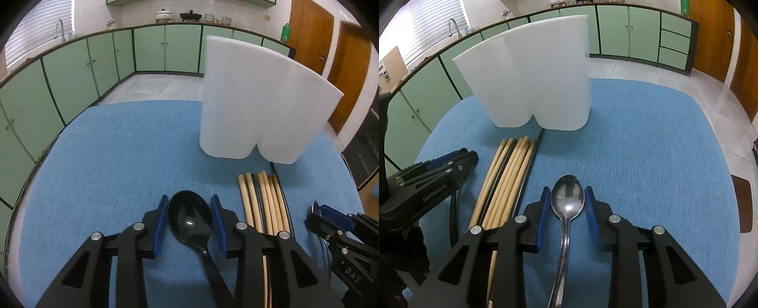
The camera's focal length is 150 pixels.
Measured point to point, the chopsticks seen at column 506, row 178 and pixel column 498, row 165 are 22 millimeters apart.
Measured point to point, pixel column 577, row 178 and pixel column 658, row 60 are 1924 millimeters apart.
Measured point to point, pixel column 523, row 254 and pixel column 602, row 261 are 66 millimeters apart.
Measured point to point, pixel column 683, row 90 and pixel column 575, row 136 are 1524 millimeters apart.
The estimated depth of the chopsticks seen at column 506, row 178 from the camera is 146 millimeters.
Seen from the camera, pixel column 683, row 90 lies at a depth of 1028 millimeters.
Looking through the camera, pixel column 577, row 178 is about 140 millimeters away.
